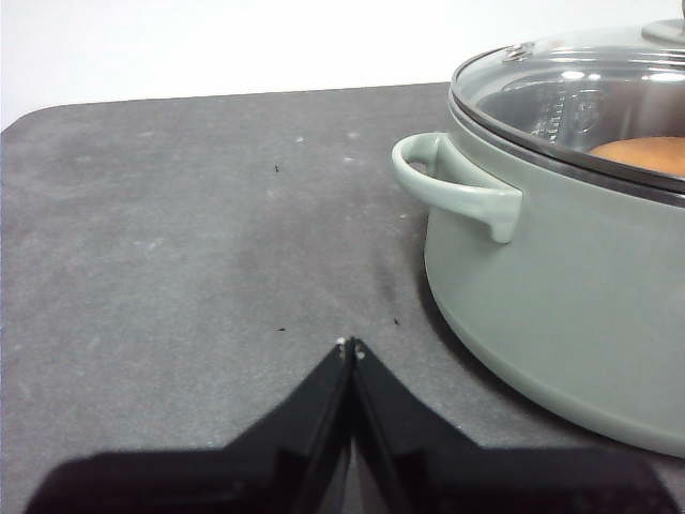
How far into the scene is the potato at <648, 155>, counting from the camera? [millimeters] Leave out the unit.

290

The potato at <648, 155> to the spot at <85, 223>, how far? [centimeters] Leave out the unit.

42.8

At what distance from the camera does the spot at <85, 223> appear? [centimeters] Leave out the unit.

42.2

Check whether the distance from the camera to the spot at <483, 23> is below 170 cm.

Yes

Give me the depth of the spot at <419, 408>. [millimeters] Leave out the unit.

92

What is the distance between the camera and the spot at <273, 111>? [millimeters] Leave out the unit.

654

